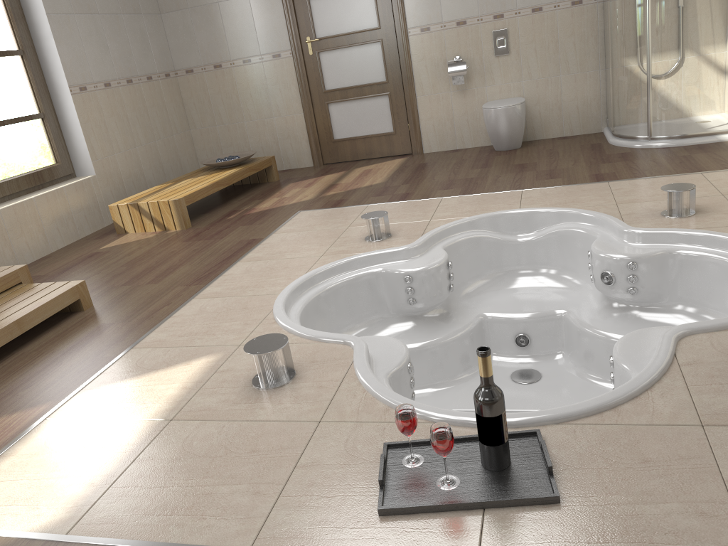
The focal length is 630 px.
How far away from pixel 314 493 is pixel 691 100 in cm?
394

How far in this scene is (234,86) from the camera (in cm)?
593

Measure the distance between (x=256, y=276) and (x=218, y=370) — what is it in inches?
38.8

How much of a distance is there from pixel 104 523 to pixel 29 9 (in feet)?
14.0

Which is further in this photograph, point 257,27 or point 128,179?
point 257,27

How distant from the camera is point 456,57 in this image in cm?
533

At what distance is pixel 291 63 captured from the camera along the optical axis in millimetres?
5719

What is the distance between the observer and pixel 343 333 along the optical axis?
3123 millimetres

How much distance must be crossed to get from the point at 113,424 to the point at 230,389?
379 millimetres

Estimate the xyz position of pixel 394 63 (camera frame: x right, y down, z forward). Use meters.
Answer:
(0.26, -1.83, 5.50)

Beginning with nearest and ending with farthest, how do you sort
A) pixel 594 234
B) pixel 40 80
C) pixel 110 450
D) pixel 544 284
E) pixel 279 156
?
1. pixel 110 450
2. pixel 594 234
3. pixel 544 284
4. pixel 40 80
5. pixel 279 156

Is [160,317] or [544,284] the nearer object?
[160,317]

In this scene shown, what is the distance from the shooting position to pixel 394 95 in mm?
5604

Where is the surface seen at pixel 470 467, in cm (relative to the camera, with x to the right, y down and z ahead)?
(26, 47, 151)

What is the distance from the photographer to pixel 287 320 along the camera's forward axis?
8.30 ft

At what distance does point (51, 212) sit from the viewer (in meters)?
4.44

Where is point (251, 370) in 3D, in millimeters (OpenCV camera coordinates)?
(-394, 342, 2207)

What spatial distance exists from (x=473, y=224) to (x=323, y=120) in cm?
283

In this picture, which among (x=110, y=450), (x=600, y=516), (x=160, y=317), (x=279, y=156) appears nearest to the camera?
(x=600, y=516)

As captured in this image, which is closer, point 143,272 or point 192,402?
point 192,402

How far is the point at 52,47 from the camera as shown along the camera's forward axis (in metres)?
4.59

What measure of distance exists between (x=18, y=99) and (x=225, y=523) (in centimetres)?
408

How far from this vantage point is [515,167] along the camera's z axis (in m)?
4.56
